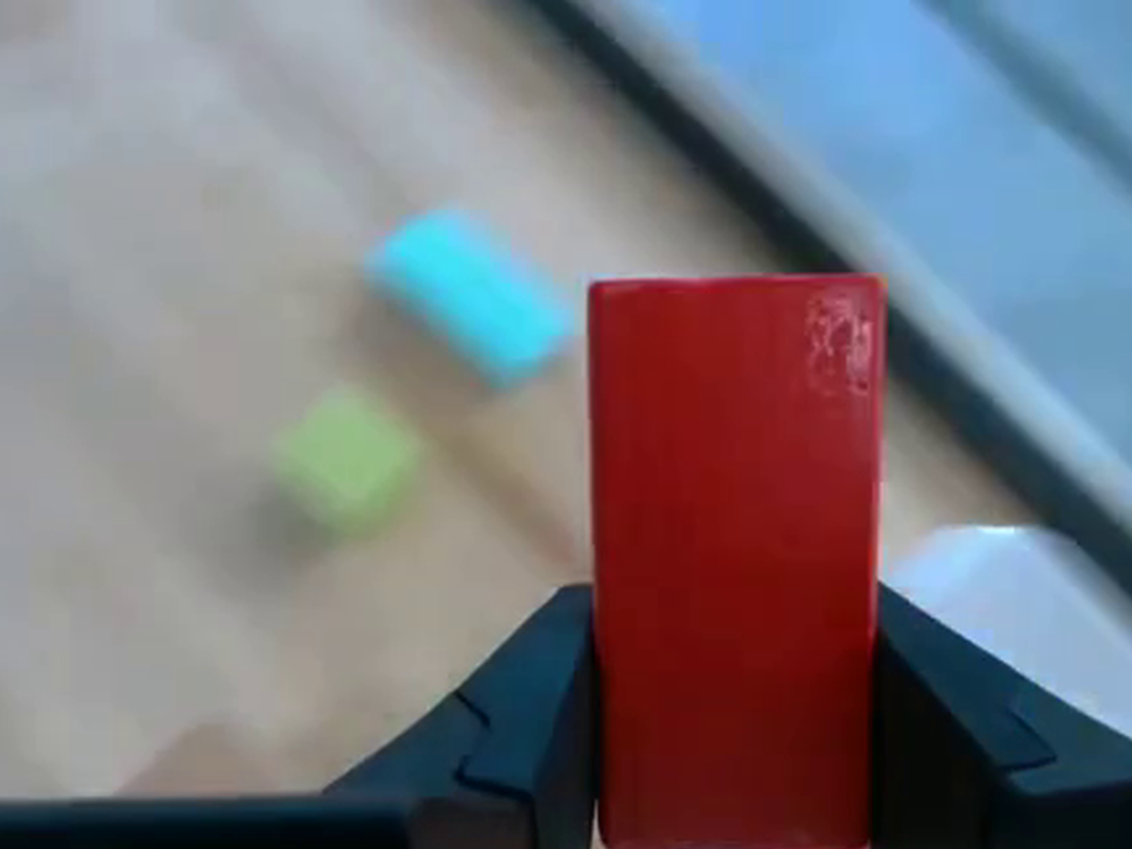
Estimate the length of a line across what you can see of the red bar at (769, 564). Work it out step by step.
Actual span ≈ 2.9 cm
Endpoints: (596, 564), (873, 564)
Span in the image = 873 − 596 = 277 px
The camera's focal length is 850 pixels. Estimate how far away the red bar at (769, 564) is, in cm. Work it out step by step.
Distance = focal length × actual span / span in the image = 850 × 2.9 / 277 = 8.9 cm
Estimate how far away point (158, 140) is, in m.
0.293
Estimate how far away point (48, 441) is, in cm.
25.9
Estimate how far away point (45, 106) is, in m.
0.288
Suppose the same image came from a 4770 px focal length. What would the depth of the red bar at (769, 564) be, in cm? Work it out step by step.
Distance = focal length × actual span / span in the image = 4770 × 2.9 / 277 = 49.9 cm
